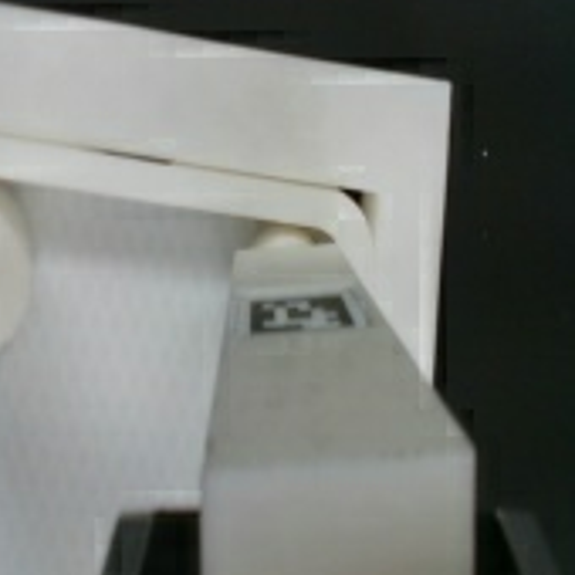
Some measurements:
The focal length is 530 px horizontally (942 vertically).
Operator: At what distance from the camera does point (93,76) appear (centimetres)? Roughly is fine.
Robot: 15 centimetres
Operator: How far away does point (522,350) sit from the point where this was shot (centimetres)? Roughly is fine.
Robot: 20 centimetres
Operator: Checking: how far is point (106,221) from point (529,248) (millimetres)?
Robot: 149 millimetres
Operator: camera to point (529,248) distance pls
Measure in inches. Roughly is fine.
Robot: 8 inches
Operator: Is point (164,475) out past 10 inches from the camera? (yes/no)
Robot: no
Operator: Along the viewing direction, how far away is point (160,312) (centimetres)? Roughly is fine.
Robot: 19 centimetres
